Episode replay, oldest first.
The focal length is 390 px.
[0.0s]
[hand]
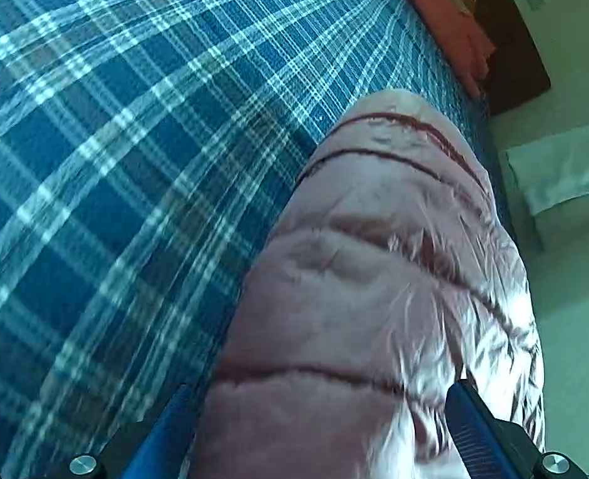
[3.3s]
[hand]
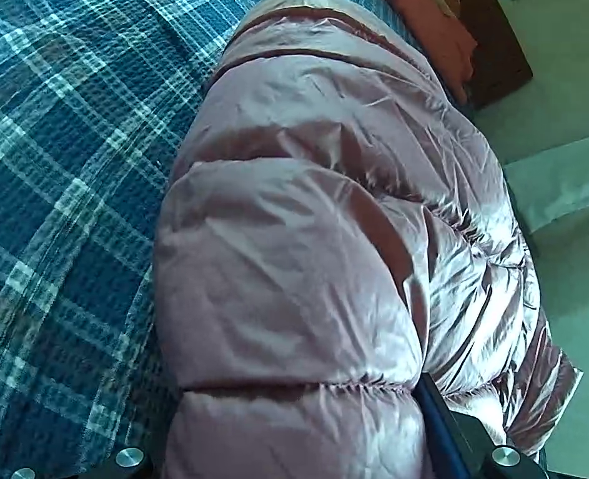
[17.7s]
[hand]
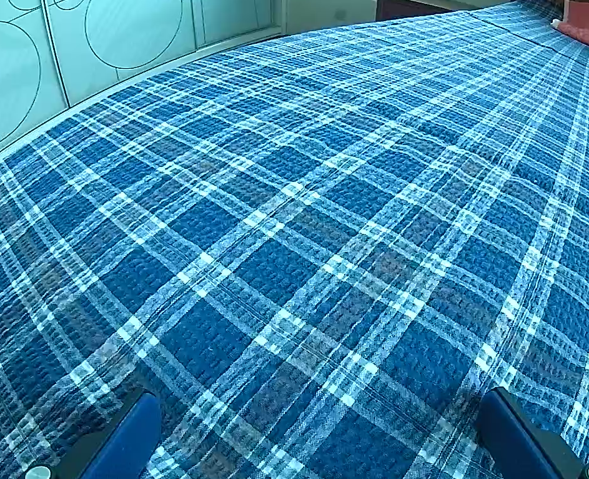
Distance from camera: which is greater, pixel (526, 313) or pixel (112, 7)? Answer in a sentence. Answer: Out of pixel (526, 313) and pixel (112, 7), the one further from the camera is pixel (112, 7).
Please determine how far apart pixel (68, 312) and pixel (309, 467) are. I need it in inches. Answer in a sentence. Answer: distance from pixel (68, 312) to pixel (309, 467) is roughly 3.8 in
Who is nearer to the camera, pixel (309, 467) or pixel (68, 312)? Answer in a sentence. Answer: Between pixel (68, 312) and pixel (309, 467), the nearer to the camera turns out to be pixel (309, 467).
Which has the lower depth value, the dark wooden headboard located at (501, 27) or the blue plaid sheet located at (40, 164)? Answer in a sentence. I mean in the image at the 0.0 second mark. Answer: Of the blue plaid sheet located at (40, 164) and the dark wooden headboard located at (501, 27), the one nearer the lens is the blue plaid sheet.
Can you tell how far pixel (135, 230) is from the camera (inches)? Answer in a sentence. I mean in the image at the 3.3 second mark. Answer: The camera sees pixel (135, 230) at a depth of 5.1 in.
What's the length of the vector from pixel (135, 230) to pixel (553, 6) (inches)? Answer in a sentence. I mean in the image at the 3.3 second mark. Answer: A string stretched from pixel (135, 230) to pixel (553, 6) would measure 77.5 in.
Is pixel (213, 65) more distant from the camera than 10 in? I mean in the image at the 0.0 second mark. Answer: no
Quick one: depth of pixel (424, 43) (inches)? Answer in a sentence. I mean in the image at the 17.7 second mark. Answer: The distance between the lens and pixel (424, 43) is 15.4 in.
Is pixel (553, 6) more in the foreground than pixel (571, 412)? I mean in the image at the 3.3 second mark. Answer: no
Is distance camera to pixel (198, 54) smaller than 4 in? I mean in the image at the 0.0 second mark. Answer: no
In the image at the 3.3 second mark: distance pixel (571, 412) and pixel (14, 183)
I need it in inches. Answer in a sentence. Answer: A straight line from pixel (571, 412) to pixel (14, 183) would be 39.5 in long.
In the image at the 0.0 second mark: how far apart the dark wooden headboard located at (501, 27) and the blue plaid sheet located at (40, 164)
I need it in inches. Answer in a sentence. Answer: Measured in 3D, the distance from the dark wooden headboard located at (501, 27) to the blue plaid sheet located at (40, 164) is 70.5 in.
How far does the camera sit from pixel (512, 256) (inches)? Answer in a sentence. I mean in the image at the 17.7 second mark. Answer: Pixel (512, 256) lies at roughly 5.3 in from the camera.
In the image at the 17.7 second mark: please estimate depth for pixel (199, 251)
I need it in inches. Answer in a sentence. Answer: The z-distance from the camera to pixel (199, 251) is 5.4 in.
